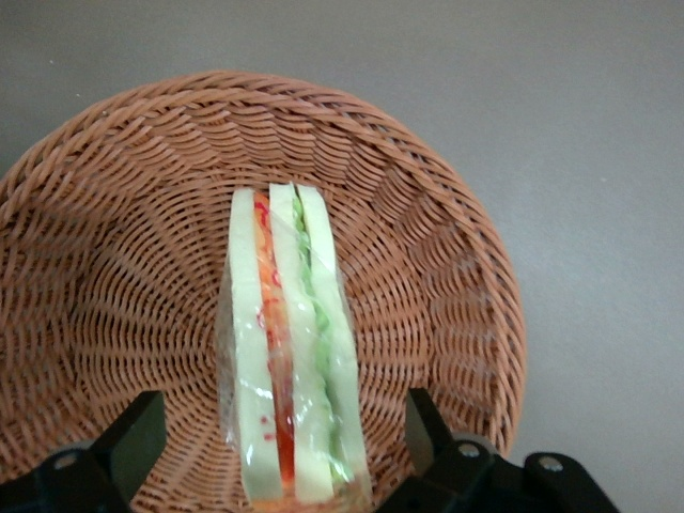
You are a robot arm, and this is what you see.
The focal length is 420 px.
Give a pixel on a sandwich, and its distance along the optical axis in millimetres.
[290, 354], 169 millimetres

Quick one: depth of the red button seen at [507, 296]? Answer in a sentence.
I can't tell, because I don't see any red button.

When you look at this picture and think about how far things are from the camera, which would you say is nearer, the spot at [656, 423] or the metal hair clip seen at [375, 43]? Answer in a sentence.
I don't see any metal hair clip in this image.

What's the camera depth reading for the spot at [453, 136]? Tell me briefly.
About 256 millimetres from the camera.

